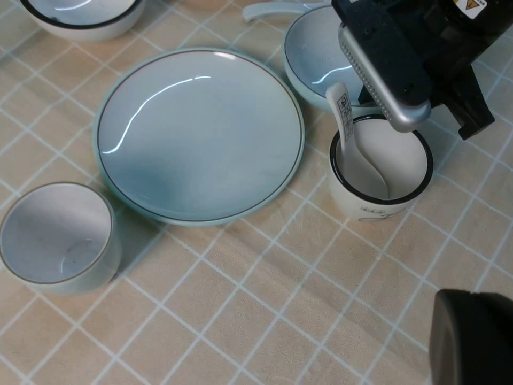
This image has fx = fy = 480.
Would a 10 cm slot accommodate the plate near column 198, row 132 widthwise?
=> No.
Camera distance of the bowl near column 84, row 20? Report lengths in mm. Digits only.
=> 456
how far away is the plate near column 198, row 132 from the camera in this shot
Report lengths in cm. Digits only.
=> 43.8
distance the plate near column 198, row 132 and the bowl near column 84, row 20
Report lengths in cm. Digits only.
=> 15.5
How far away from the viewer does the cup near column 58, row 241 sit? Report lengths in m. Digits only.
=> 0.369
